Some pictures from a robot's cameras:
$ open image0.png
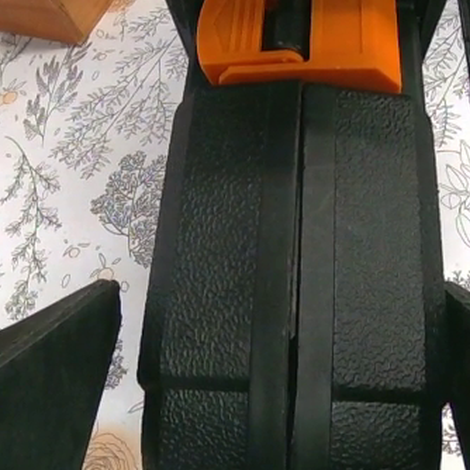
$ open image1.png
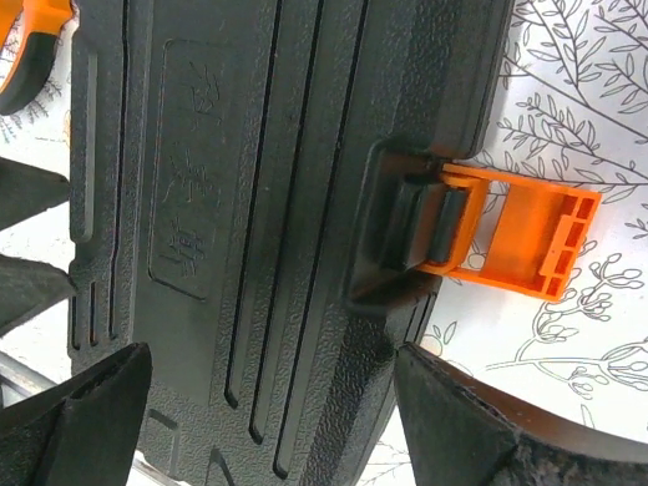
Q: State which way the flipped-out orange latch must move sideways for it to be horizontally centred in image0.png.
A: left
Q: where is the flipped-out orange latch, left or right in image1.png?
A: right
